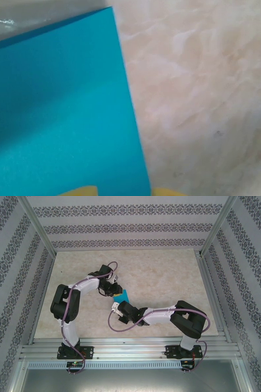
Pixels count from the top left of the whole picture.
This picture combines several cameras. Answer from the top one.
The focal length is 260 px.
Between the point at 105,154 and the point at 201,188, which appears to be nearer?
the point at 105,154

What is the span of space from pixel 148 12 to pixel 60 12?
0.167 ft

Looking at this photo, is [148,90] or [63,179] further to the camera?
[148,90]

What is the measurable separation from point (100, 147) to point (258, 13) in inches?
6.60

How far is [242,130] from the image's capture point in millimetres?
258

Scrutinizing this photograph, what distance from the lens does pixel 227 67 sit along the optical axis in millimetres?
208

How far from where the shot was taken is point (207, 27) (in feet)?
0.581

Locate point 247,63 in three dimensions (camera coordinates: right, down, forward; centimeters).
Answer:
(10.0, -2.9, 22.4)

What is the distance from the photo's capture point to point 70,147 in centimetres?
13.3

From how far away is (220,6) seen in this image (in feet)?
0.588

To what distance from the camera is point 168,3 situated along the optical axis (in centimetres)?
15.0

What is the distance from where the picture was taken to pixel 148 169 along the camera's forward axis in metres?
0.184

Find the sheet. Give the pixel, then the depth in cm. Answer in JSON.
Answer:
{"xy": [35, 123], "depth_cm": 11.6}

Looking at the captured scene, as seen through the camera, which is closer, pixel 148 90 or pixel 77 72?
pixel 77 72

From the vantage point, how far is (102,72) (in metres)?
0.131

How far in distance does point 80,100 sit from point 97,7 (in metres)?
0.045

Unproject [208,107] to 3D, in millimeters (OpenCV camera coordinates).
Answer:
(62, 8, 208)

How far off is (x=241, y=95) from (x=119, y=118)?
0.139 meters
